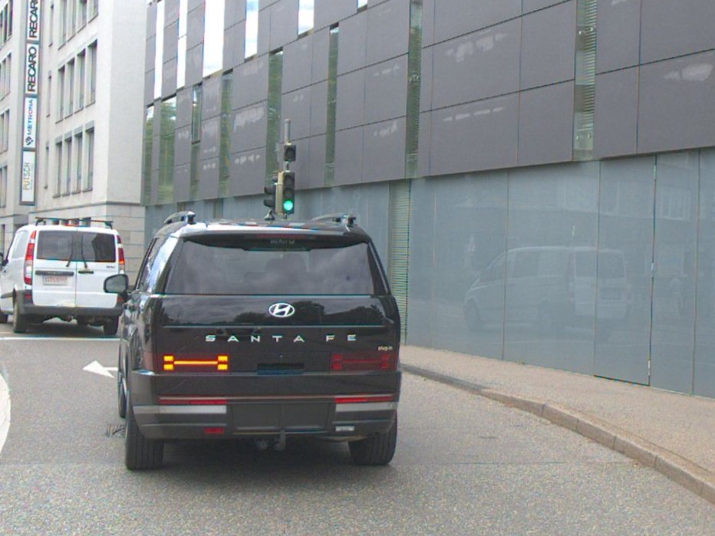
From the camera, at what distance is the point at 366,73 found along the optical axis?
23803 millimetres

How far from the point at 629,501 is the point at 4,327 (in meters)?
18.6

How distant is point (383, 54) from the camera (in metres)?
23.1

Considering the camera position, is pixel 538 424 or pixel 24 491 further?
pixel 538 424

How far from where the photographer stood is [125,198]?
157ft

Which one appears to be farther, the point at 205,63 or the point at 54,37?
the point at 54,37

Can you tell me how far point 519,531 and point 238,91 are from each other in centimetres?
2572

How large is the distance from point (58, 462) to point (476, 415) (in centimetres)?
447

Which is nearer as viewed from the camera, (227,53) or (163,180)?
(227,53)

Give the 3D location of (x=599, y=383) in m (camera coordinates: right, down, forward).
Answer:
(2.96, 1.35, 15.19)

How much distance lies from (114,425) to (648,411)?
492 centimetres

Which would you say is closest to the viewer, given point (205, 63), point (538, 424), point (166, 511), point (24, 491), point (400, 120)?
point (166, 511)

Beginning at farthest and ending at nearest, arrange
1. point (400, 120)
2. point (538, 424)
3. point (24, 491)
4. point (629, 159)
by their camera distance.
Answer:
point (400, 120)
point (629, 159)
point (538, 424)
point (24, 491)

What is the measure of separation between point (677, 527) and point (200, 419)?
9.33 ft

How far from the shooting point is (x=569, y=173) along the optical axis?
17264 millimetres

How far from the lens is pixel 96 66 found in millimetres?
52498

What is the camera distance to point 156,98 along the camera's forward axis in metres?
40.3

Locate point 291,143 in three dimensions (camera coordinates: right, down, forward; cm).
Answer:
(-145, -258, 2690)

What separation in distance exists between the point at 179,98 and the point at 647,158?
23.8m

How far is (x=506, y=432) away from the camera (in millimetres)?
10767

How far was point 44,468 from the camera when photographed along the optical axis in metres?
8.65

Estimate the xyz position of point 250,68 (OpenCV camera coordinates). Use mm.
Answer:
(-2676, -4746, 30853)

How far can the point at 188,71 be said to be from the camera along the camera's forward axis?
36561 millimetres
